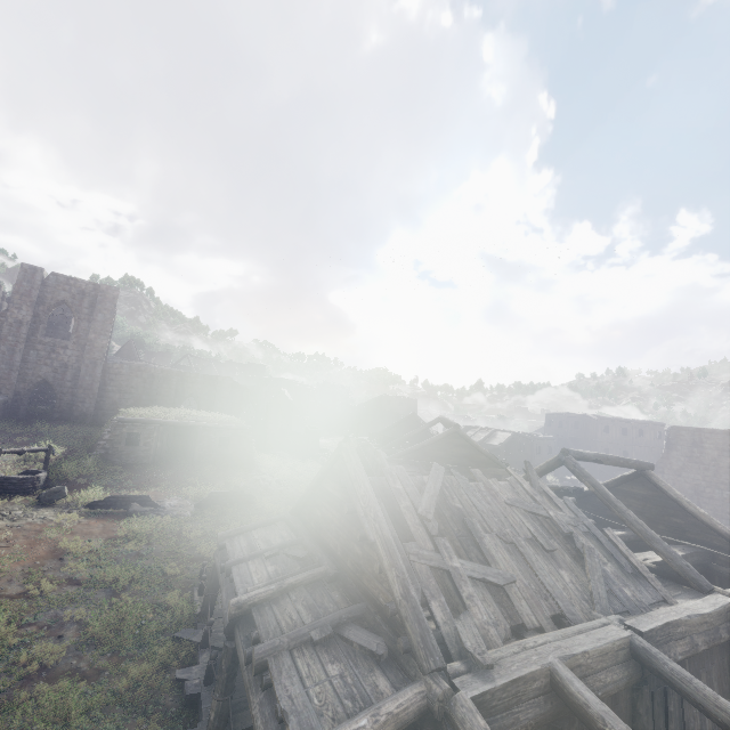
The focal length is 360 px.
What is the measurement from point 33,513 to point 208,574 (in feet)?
28.0

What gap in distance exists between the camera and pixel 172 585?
13641 millimetres

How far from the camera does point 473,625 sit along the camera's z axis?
22.6ft

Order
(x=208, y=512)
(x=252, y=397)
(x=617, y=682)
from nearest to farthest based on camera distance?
(x=617, y=682) → (x=208, y=512) → (x=252, y=397)

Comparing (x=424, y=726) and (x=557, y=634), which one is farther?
(x=557, y=634)

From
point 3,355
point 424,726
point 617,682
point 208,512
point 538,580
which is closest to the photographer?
point 424,726

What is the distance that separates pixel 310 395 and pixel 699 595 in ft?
202

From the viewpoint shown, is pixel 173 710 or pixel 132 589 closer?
pixel 173 710

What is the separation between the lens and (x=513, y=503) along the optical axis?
34.6ft

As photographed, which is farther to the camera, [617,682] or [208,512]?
[208,512]

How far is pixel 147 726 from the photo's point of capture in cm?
831

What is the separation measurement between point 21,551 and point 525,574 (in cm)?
1732

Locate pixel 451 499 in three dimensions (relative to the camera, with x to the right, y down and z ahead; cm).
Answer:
(236, 367, 999)

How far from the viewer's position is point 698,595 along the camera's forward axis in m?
9.73

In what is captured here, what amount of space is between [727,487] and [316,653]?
3509 cm

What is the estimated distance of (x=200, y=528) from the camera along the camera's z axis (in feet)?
58.4

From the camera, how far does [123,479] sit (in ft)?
67.8

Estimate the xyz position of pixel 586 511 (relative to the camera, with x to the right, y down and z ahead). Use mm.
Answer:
(10675, 7052, 17562)

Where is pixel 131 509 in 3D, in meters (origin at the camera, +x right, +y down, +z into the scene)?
(-11.24, 6.96, 17.59)

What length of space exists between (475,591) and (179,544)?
13.9m

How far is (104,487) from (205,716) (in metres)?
15.1

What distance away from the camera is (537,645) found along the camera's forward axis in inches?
274

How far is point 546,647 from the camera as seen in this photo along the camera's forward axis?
22.6 feet
